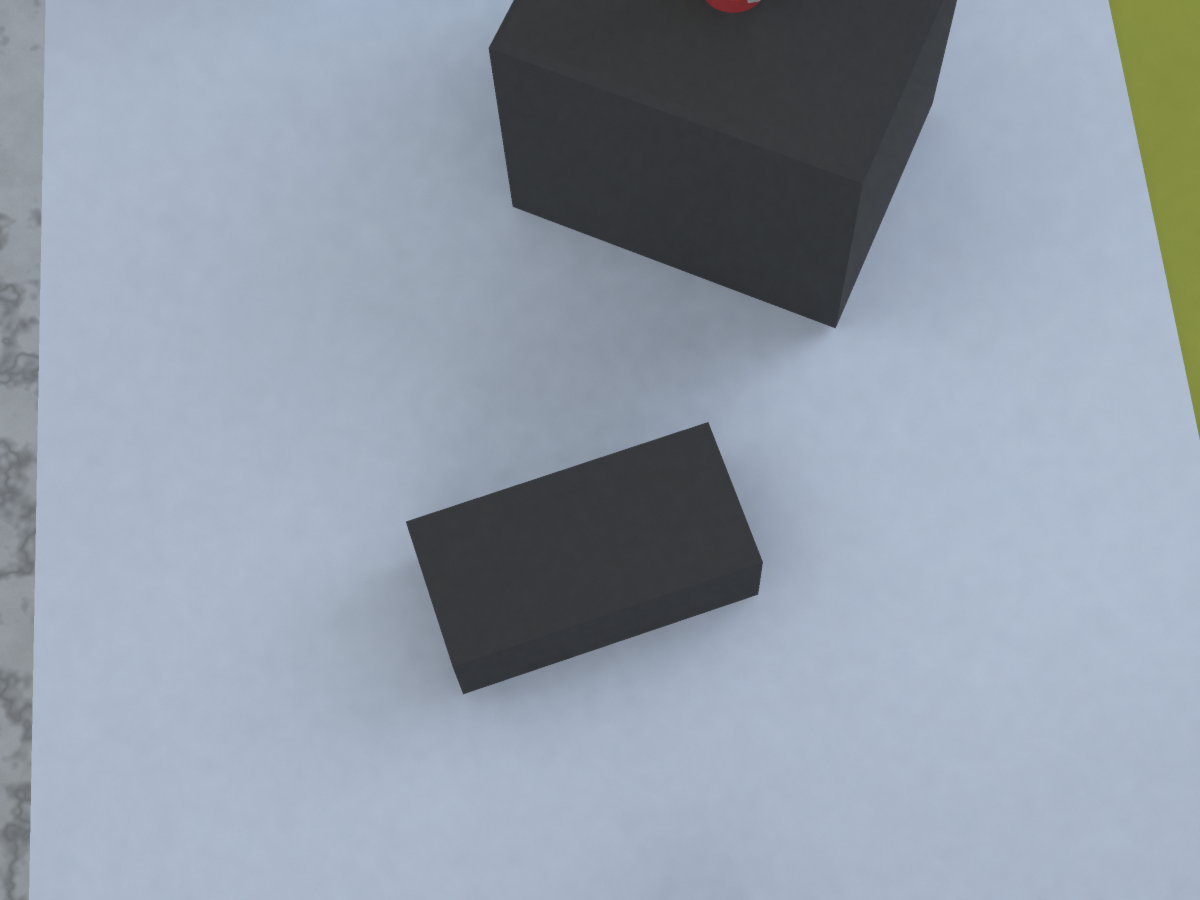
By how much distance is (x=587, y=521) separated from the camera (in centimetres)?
48.2

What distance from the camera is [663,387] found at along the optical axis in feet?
1.72

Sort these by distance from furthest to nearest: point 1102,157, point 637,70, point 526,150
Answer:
point 1102,157 → point 526,150 → point 637,70

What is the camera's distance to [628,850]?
1.574 ft

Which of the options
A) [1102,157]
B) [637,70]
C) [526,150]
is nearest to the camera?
[637,70]

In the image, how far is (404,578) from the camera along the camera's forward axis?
0.51 m

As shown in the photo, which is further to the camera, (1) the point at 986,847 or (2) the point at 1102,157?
(2) the point at 1102,157

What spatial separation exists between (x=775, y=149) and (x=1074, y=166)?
0.408ft

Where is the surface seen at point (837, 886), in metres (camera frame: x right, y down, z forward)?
(0.056, 0.103, 0.475)

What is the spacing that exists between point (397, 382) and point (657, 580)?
96 mm

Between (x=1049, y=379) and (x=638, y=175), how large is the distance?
12.1cm

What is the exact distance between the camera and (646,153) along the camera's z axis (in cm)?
48.2

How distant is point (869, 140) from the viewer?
1.489 feet

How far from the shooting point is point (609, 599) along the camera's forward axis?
0.47 m

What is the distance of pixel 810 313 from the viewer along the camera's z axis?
523mm

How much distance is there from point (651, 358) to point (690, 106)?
0.09m

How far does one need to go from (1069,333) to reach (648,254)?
0.11 metres

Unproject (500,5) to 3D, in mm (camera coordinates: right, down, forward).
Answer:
(-28, -126, 567)

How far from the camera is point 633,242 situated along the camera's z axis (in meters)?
0.53

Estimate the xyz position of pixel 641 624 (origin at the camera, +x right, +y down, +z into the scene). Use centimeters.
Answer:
(1.0, 4.3, 49.1)

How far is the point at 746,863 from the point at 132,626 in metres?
0.16
